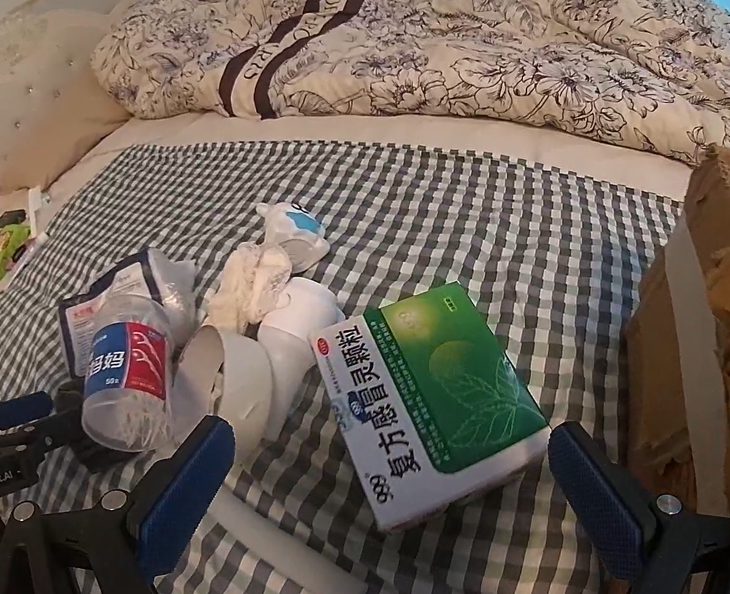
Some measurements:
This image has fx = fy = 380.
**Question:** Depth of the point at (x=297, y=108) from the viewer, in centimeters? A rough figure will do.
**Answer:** 54 centimeters

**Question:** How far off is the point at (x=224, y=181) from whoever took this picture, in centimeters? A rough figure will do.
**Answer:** 44 centimeters

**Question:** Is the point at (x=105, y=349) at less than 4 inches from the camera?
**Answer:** no

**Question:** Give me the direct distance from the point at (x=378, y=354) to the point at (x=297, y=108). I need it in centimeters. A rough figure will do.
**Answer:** 51 centimeters

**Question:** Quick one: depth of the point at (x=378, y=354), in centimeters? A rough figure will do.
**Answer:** 16 centimeters

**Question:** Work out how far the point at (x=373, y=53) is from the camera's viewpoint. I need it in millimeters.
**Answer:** 517 millimeters

